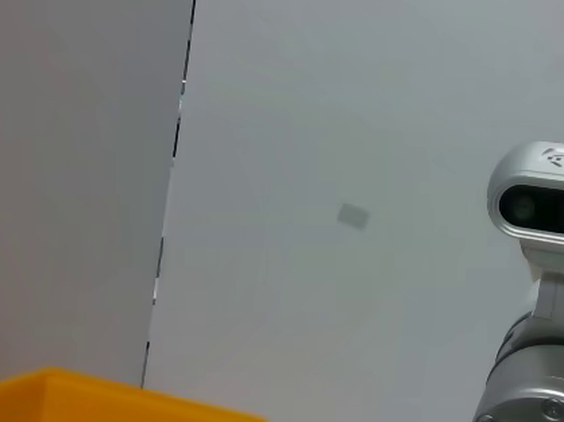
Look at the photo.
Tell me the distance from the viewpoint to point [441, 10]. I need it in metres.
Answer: Its depth is about 0.810 metres.
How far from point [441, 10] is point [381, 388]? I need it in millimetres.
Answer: I'd say 382 millimetres.
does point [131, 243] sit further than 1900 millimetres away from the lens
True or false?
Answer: False
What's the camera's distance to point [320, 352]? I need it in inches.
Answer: It's about 32.9 inches away.
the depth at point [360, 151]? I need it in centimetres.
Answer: Somewhere near 82.5 centimetres.
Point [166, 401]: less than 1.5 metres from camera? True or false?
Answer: True
